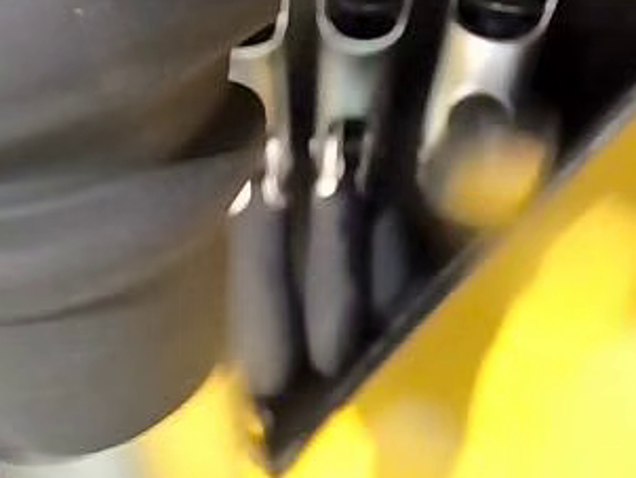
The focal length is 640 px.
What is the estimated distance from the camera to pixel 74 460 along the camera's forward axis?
0.284ft

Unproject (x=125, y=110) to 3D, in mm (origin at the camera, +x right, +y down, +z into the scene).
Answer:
(-18, -12, 57)

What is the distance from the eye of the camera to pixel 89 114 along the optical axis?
2.15 inches

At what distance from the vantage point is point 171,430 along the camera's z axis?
3.53 inches

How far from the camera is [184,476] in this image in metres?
0.095

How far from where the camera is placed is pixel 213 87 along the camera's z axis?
68 millimetres

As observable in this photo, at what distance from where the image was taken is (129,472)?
0.295 ft

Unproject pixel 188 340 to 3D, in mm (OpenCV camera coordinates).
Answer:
(-17, 13, 83)

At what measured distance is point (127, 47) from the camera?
0.176 feet

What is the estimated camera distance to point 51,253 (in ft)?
0.202

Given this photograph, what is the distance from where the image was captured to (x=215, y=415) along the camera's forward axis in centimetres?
9.5

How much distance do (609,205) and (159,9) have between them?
0.097 meters

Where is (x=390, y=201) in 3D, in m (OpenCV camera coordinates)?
(0.013, -0.007, 0.120)
